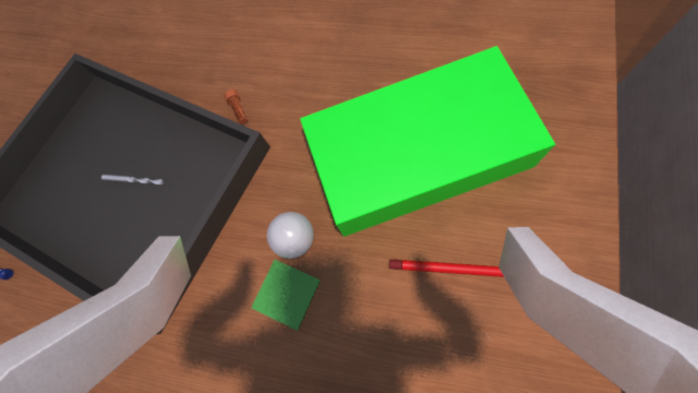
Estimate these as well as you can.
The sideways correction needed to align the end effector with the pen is 9.1 cm right.
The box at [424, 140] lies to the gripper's right.
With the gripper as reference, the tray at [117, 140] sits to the left.
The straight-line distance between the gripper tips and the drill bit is 36.5 cm.
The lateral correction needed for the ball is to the left.
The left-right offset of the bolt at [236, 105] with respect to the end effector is 11.4 cm left.
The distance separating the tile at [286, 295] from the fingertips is 24.6 cm.
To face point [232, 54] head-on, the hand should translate 12.7 cm left and 1.0 cm up.
